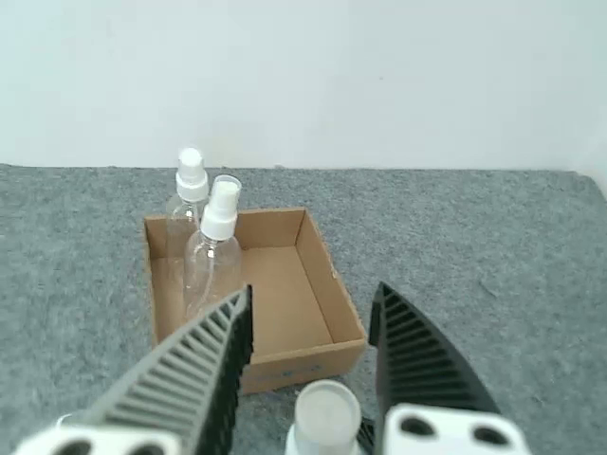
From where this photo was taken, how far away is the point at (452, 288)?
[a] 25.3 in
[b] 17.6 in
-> b
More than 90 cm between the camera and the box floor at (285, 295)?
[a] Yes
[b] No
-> b
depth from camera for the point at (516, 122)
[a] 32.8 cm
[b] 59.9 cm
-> b
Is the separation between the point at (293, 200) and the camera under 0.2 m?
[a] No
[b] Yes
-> a
